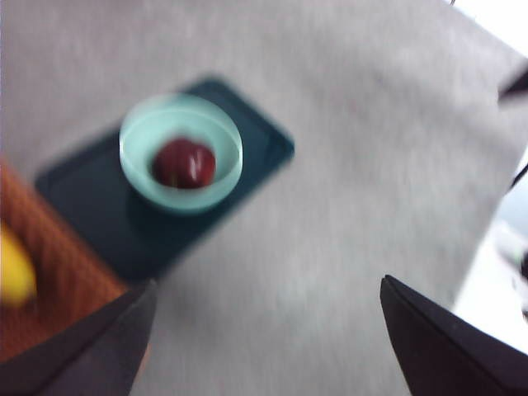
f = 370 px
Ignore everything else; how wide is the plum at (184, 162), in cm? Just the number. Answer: 6.2
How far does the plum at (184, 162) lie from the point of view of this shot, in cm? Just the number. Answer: 38.1
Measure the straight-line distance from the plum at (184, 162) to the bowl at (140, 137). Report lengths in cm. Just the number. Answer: 6.1
